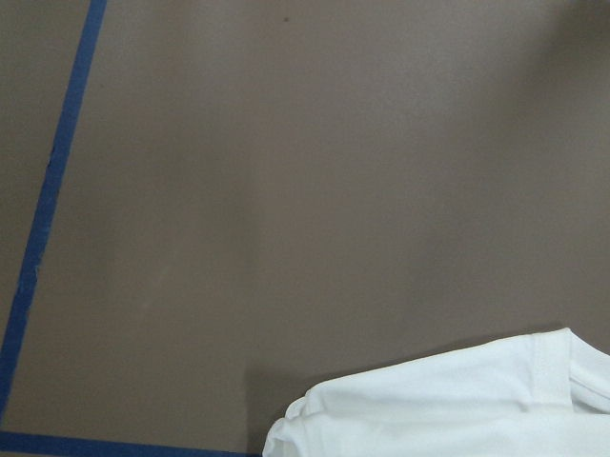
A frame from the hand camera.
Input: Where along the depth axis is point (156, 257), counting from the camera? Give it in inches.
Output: Somewhere near 10.2 in.
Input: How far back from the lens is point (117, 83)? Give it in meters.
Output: The depth is 0.273 m.
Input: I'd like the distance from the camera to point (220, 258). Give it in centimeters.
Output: Estimated at 26.6 cm.
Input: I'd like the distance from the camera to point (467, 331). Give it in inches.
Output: Looks like 11.3 in.
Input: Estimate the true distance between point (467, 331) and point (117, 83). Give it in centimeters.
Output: Close to 27.1 cm.
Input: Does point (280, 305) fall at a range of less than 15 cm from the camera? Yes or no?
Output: no
